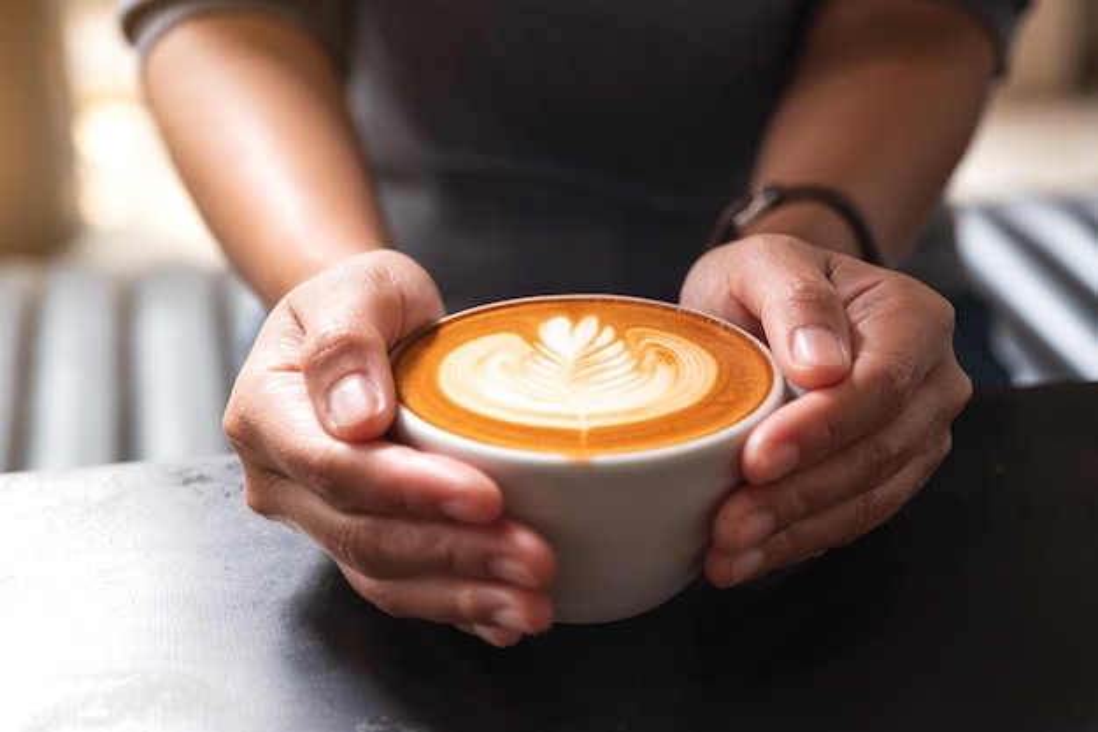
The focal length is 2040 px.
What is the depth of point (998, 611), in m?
0.55
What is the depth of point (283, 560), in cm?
57.8
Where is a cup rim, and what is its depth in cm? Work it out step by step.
Position in the image: (614, 455)
Endpoints: (397, 402), (786, 392)
Apparent span = √((786 − 397)² + (402 − 392)²) = 389 px
Actual span ≈ 10.1 cm
Distance = focal length × actual span / apparent span = 2040 × 10.1 / 389 = 53.0 cm
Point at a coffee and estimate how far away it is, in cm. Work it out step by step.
Position in the image: (583, 376)
Endpoints: (393, 373), (772, 376)
Apparent span = √((772 − 393)² + (376 − 373)²) = 379 px
Actual span ≈ 10.3 cm
Distance = focal length × actual span / apparent span = 2040 × 10.3 / 379 = 55.4 cm
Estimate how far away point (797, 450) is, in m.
0.53
